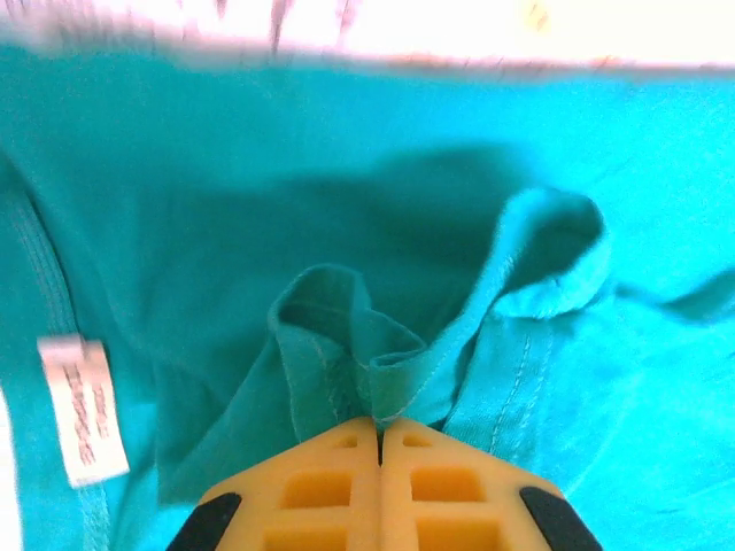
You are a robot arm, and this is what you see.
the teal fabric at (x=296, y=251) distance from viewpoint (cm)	15.1
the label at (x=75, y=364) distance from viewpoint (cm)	13.2
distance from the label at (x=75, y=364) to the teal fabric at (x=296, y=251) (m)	0.074
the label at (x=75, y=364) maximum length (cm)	4.5
